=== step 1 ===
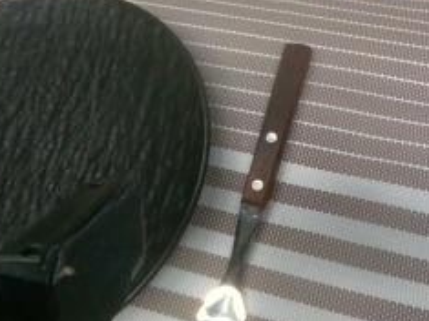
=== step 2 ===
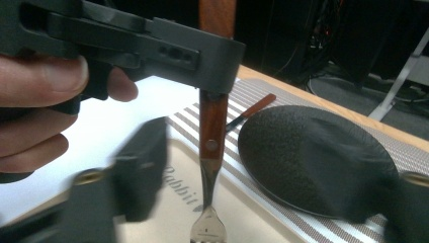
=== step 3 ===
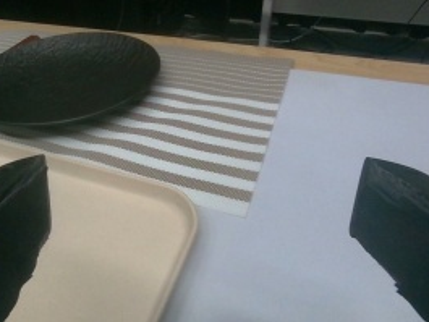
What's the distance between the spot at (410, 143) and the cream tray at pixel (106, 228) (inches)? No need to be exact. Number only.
10
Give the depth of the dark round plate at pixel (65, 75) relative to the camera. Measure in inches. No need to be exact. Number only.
15
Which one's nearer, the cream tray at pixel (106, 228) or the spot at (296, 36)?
cream tray at pixel (106, 228)
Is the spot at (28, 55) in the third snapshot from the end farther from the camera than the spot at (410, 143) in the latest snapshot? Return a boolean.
False
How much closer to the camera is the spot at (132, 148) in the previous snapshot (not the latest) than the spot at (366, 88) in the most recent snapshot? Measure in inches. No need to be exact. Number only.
12
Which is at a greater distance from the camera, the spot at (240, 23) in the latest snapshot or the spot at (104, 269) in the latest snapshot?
spot at (240, 23) in the latest snapshot
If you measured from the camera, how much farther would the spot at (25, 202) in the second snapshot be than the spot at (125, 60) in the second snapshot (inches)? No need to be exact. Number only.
8
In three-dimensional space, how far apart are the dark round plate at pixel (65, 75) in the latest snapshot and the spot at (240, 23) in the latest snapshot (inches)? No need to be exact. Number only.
76
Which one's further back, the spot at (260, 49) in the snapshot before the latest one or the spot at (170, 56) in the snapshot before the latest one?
spot at (260, 49) in the snapshot before the latest one
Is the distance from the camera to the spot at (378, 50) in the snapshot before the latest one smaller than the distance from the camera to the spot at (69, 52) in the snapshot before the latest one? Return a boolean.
False
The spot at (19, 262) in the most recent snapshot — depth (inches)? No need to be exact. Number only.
3
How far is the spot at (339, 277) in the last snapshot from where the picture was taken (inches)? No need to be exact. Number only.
9
